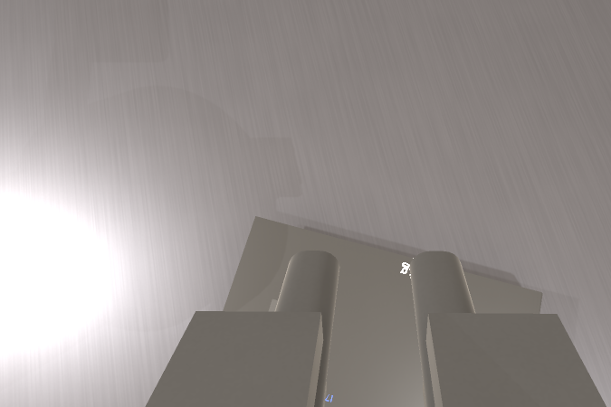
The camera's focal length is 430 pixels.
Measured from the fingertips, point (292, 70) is 18.8 centimetres away.
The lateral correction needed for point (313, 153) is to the left.
